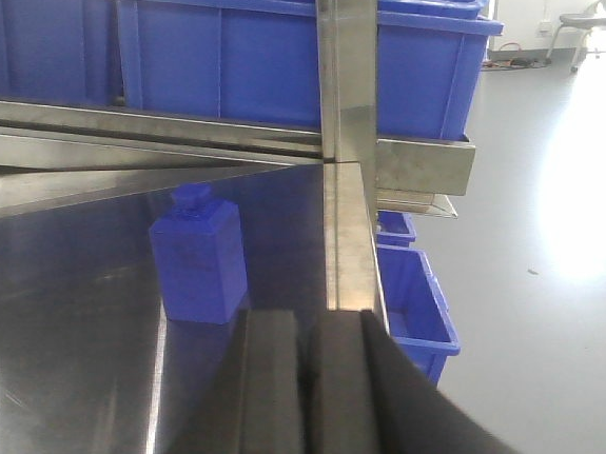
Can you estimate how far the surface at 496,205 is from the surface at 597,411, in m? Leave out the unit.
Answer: 1.08
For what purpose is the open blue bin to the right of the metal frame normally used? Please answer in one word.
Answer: Storage
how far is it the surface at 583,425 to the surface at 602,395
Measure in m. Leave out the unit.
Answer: 0.12
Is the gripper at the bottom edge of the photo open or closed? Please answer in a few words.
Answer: It appears closed.
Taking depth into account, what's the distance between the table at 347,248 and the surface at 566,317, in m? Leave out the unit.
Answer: 1.30
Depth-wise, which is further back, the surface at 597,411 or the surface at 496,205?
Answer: surface at 496,205
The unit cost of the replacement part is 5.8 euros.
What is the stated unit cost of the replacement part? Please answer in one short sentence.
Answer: The stated unit cost is 5.8 euros.
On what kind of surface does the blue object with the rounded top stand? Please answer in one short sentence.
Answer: It stands on a dark, smooth, flat surface.
